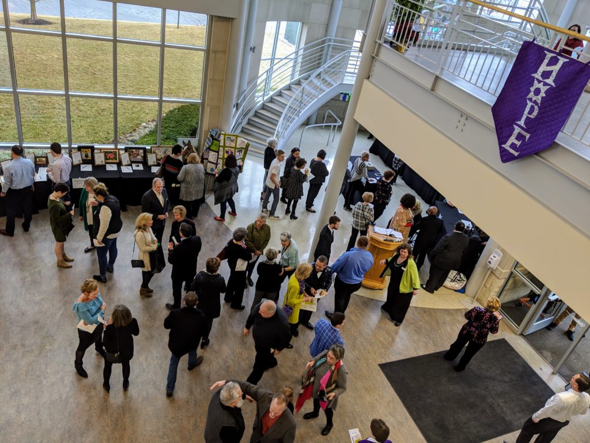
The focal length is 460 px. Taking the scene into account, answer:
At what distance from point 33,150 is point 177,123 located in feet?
9.37

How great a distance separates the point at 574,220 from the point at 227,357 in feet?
14.8

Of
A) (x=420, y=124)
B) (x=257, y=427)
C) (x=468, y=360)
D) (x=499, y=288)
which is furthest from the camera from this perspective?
(x=499, y=288)

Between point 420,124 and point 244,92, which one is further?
point 244,92

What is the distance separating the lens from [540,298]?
7.43m

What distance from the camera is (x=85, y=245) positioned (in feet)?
25.9

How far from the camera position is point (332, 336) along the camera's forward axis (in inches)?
207

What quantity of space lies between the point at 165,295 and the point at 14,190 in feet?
10.3

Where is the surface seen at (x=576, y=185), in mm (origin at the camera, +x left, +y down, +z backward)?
(-2243, -287, -3648)

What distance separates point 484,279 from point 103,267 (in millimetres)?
6579

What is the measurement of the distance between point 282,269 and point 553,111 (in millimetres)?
3792

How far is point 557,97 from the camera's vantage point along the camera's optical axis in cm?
371

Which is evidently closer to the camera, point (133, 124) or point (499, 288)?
point (499, 288)

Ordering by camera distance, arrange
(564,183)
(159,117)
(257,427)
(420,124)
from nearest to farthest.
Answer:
(564,183) < (257,427) < (420,124) < (159,117)

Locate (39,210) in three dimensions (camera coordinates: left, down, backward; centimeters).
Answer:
(480, -20, -859)

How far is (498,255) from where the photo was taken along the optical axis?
7.98 meters

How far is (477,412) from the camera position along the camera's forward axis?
6.34 metres

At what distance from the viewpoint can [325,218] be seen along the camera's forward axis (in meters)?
8.36

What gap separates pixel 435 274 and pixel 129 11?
24.0 feet

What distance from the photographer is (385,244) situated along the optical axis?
782 cm

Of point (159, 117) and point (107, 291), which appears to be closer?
point (107, 291)

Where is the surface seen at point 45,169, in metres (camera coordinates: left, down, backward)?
(4.63, -0.95, -8.48)

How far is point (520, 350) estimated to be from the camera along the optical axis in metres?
7.61
